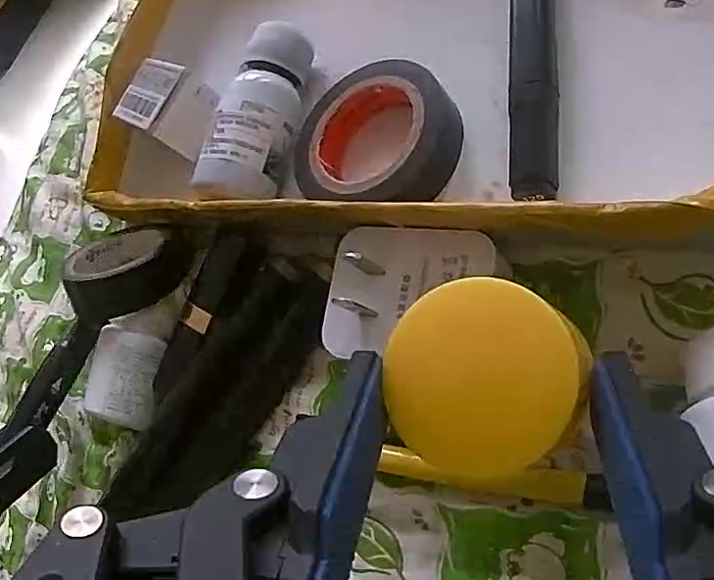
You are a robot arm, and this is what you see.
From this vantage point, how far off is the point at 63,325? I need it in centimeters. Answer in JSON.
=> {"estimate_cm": 28.9}
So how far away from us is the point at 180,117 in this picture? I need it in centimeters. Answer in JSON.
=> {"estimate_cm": 25.8}
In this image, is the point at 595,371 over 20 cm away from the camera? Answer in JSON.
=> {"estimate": false}
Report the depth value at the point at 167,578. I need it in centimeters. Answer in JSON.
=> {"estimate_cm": 7.5}
